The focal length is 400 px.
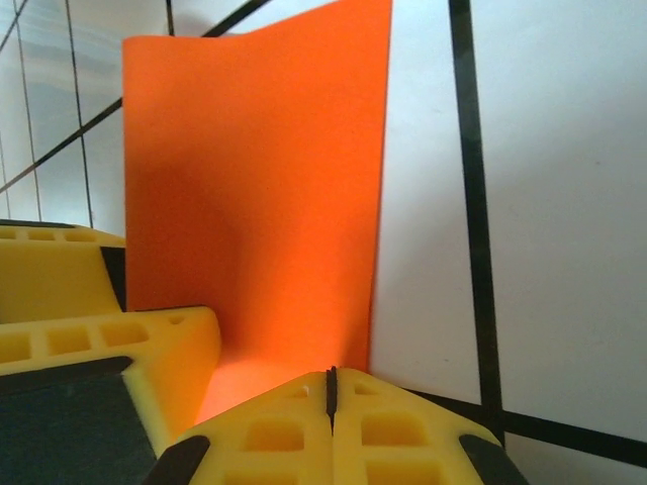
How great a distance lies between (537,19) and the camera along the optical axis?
0.063m

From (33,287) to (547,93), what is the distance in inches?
5.97

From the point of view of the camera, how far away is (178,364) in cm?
9.7

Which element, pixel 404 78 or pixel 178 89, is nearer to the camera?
pixel 404 78

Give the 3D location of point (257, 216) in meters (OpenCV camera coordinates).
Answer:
(-0.018, -0.008, 0.108)

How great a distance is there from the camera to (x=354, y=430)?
65 millimetres

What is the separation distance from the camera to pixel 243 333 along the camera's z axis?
11.5cm

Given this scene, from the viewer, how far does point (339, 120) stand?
9.0cm

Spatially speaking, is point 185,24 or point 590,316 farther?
point 185,24

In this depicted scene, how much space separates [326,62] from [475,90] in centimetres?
3.7

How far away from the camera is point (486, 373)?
0.240 feet

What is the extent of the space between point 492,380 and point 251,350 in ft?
0.218

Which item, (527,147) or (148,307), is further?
(148,307)

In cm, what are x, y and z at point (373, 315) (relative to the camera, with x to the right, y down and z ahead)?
(1.1, 1.5, 8.9)

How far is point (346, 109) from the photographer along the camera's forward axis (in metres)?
0.088

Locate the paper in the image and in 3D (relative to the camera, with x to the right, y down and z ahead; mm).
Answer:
(263,182), at (-16, -17, 106)

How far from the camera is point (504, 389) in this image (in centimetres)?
7.1

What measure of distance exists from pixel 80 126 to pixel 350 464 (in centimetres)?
21.8
